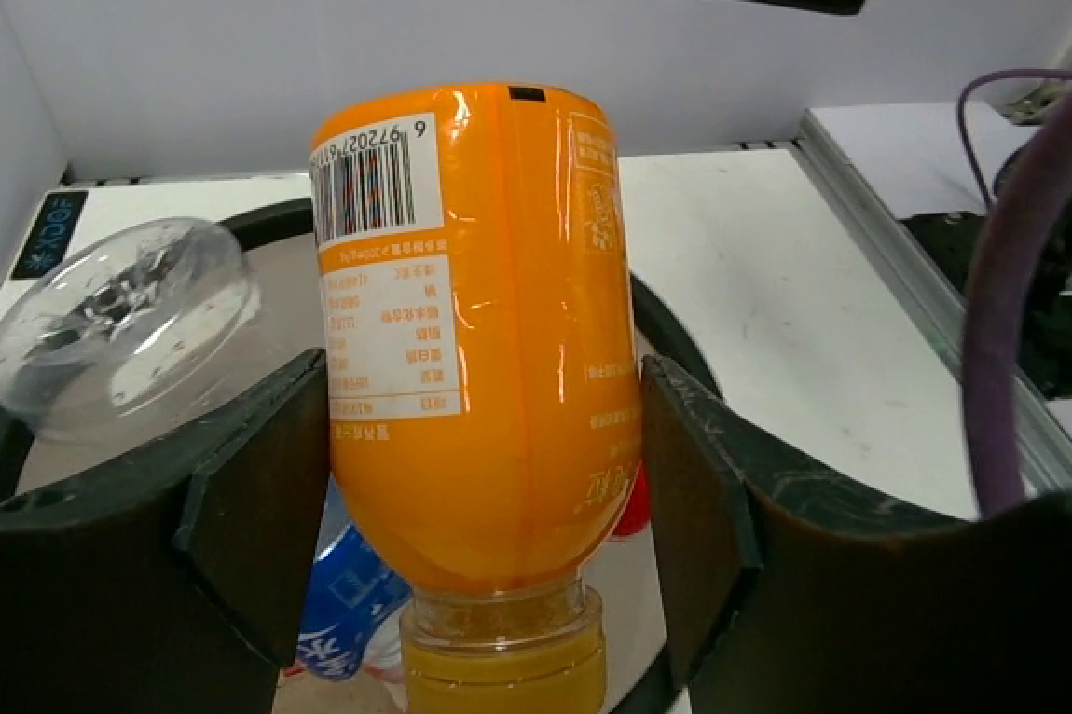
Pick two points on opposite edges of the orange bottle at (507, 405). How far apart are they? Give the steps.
Real span ≈ 5.4 cm
Opposite edges: (330, 419), (640, 396)
Span in the image = √((640 - 330)² + (419 - 396)²) = 311 px
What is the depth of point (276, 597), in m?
0.104
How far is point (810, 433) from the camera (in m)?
0.495
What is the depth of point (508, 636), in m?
0.117
